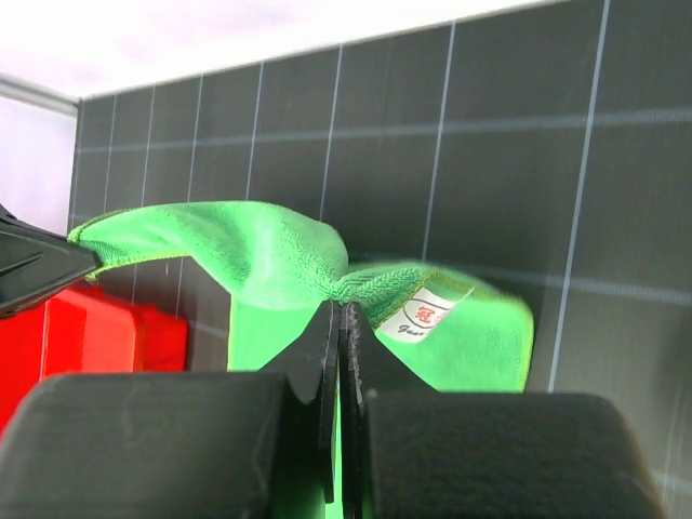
Prompt: Find the distance between point (142, 310) and the camera. Use a full sentence.
Response: The z-distance from the camera to point (142, 310) is 47 cm.

Prompt: What's the camera's distance to point (21, 310)? Use a full sentence.
Response: Relative to the camera, point (21, 310) sits at a depth of 30 cm.

Prompt: How far back from the lens is point (21, 390)? Use a full sentence.
Response: The estimated depth of point (21, 390) from the camera is 71 cm.

Prompt: distance camera point (612, 209)
Use a full sentence.
Response: The camera is separated from point (612, 209) by 26 cm.

